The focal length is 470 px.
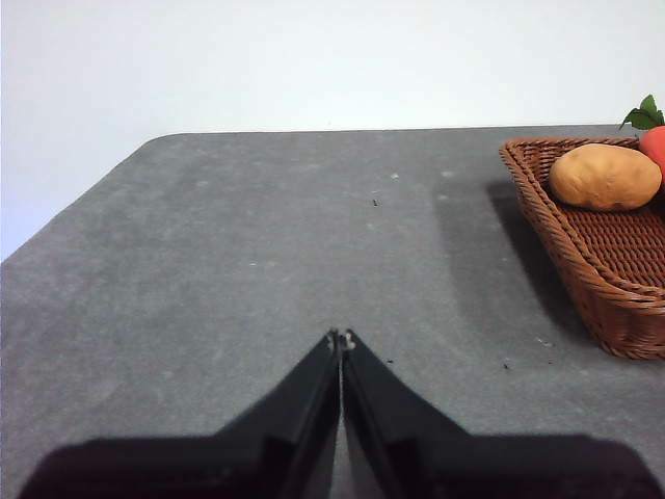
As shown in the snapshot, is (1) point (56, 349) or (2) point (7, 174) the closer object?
(1) point (56, 349)

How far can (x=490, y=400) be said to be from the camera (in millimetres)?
277

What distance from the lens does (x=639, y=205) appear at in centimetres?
43.8

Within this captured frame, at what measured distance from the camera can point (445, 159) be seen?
0.62 m

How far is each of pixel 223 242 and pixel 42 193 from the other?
51.2 cm

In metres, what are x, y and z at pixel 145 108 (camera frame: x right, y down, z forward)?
(-0.299, -0.218, 0.730)

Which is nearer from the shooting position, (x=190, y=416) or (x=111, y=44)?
(x=190, y=416)

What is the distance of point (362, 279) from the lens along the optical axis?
38.8cm

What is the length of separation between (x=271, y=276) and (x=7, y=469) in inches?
8.32

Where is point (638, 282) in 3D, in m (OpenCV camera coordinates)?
(0.224, 0.024, 0.356)

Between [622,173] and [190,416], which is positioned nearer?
[190,416]

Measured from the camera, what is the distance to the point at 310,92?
0.72 meters

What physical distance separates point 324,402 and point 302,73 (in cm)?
67.6

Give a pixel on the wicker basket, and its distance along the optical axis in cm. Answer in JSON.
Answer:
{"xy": [613, 292], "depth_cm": 26.2}

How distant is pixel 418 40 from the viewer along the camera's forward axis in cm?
68.2

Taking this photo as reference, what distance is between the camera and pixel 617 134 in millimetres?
706

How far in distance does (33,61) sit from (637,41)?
2.892 ft

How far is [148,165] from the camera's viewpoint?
0.64 meters
